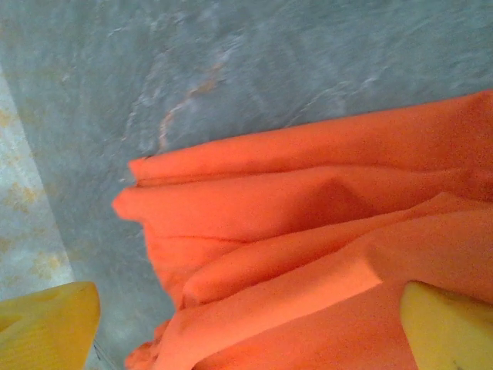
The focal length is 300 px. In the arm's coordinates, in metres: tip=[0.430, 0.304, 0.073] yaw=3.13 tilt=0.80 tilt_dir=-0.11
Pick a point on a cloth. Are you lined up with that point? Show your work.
Cloth: at (288, 235)
Where the gripper would land, going straight down: (303, 258)
Offset right in the image: about -0.014 m
Offset up in the image: about 0.000 m
Image right, in the arm's axes = (cos(yaw), sin(yaw)) = (cos(3.13), sin(3.13)) = (-1.000, 0.012)
Image up, in the arm's axes = (-sin(yaw), cos(yaw)) = (-0.012, -1.000)
Move = offset right * image right + offset up * image up = -0.014 * (-1.000, 0.012) + 0.000 * (-0.012, -1.000) = (0.014, 0.000) m
Target = tip + move = (0.430, 0.304) + (0.014, 0.000) = (0.444, 0.304) m
Distance to move = sqrt(0.014^2 + 0.000^2) = 0.014 m
Lined up (within 0.02 m)? 0.014 < 0.02, so yes
